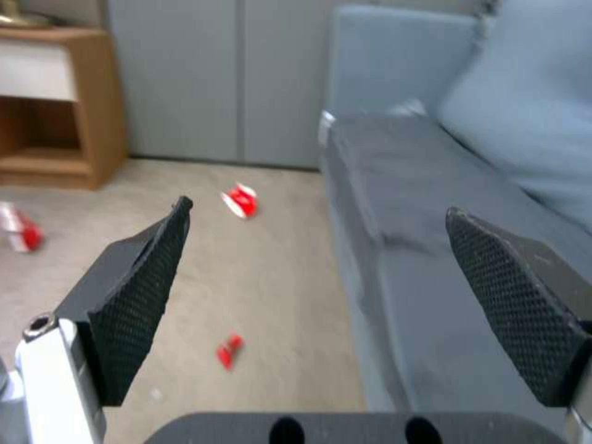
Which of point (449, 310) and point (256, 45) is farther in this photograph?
point (256, 45)

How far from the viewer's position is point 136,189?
1.24 meters

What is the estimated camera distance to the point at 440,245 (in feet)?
1.57

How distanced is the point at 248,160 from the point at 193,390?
3.313 ft

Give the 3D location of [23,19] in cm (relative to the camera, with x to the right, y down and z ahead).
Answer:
(-99.5, -56.4, 108.0)

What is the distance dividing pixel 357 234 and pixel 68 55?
1102 millimetres

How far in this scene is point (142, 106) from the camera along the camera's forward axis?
1394mm

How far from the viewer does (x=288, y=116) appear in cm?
141.6

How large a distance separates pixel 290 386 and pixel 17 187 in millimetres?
1273

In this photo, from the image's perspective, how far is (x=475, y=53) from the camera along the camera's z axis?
115.5 cm

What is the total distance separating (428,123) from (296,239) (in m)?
0.56

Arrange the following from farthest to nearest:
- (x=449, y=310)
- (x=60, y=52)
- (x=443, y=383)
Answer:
(x=60, y=52), (x=449, y=310), (x=443, y=383)

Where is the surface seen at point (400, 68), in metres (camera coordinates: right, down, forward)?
(0.406, -0.464, 1.172)

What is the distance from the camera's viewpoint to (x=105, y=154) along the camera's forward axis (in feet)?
4.15

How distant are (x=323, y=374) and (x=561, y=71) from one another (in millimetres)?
745

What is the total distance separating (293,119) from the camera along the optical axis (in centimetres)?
142.1

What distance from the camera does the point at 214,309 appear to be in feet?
2.56

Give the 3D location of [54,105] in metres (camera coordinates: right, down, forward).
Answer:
(-1.110, -0.415, 1.358)

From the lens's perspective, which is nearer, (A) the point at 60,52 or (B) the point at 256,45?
(A) the point at 60,52

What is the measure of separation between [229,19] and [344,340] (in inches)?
43.43

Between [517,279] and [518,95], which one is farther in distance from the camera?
[518,95]

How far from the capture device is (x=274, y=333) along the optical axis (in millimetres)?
736

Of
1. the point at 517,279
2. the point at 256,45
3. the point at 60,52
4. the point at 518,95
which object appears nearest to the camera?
the point at 517,279
